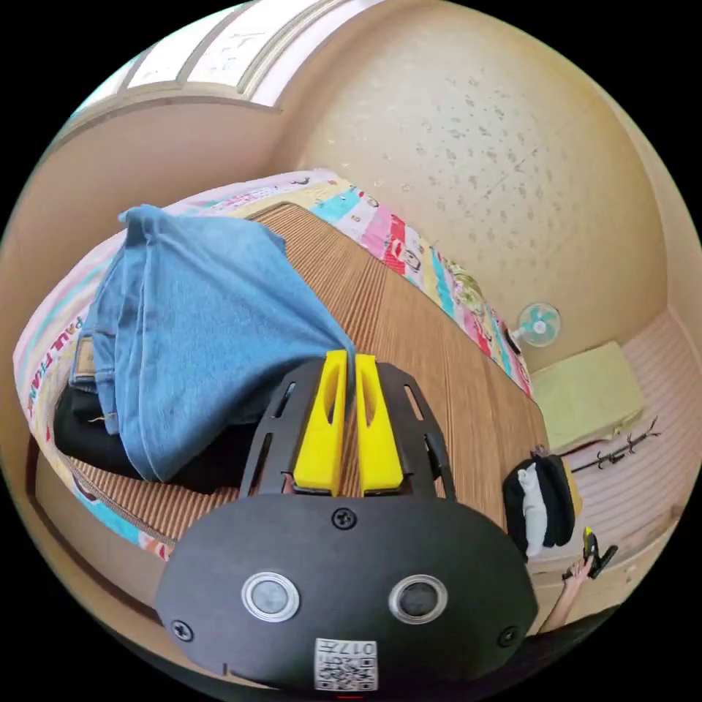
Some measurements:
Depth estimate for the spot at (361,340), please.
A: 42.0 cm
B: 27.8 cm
A
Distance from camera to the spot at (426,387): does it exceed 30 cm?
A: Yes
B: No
A
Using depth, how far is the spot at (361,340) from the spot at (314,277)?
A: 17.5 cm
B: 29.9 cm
A
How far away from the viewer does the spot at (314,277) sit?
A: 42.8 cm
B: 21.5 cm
A
